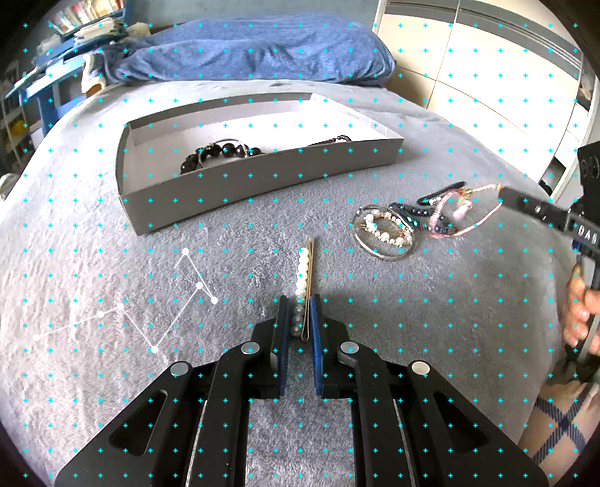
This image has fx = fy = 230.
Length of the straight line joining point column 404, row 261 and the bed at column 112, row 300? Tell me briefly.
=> roughly 7.4 inches
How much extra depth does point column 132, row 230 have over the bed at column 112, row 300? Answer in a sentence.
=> It's 1.4 inches deeper.
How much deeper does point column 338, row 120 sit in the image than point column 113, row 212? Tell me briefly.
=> 6.5 inches.
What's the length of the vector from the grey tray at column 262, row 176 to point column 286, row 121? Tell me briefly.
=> Roughly 7.3 inches.
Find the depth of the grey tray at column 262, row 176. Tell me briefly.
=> Depth: 6.3 inches.
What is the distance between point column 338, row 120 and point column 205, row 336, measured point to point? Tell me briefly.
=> ~13.0 inches
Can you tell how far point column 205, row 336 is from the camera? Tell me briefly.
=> Somewhere near 3.9 inches.
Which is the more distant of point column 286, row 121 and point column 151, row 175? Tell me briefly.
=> Point column 286, row 121, by depth.
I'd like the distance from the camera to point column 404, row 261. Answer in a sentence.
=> It's about 5.9 inches away.
